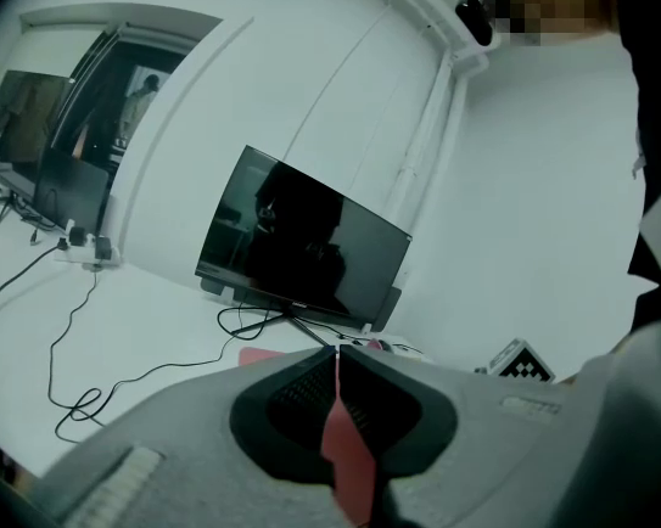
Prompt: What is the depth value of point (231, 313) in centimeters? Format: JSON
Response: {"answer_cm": 54.0}

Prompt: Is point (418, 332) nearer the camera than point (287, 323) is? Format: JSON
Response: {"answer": false}

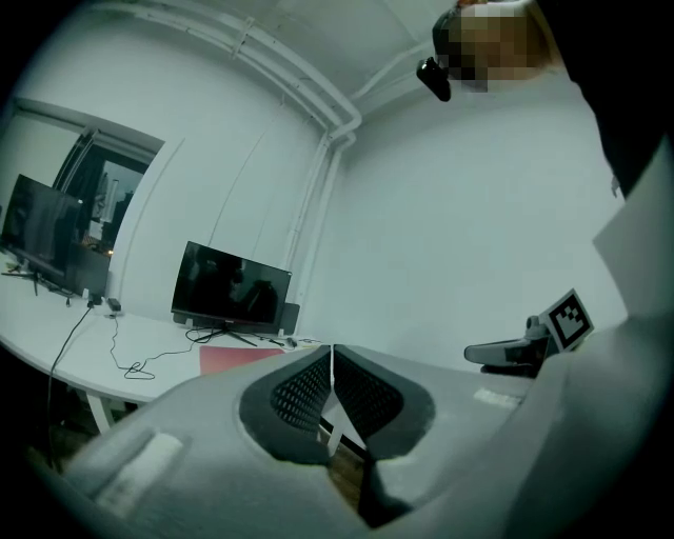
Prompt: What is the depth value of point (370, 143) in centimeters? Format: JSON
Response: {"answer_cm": 163.7}

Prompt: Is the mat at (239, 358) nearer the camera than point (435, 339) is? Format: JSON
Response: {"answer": true}

